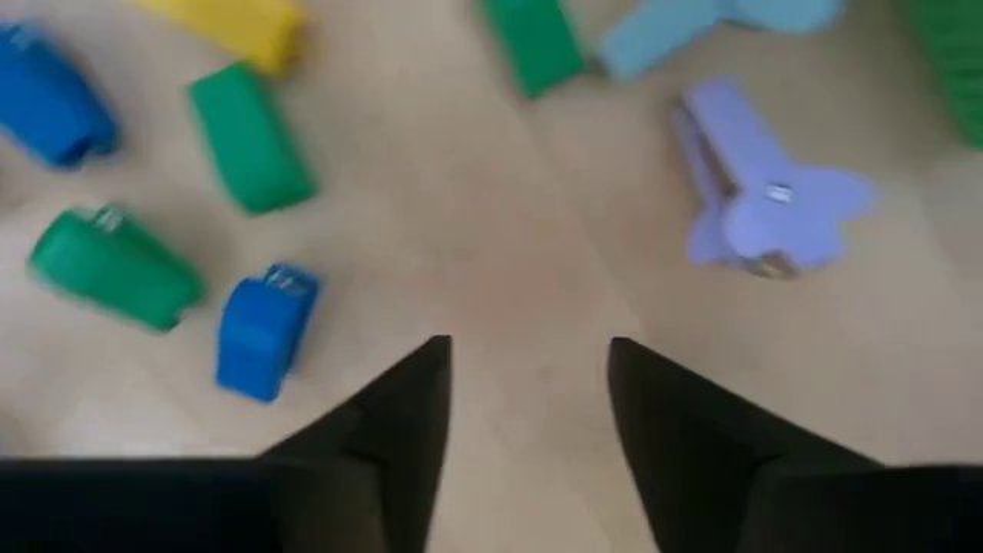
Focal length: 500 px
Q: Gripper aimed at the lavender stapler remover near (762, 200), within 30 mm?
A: nope
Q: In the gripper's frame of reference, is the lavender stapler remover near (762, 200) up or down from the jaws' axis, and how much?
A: up: 32 mm
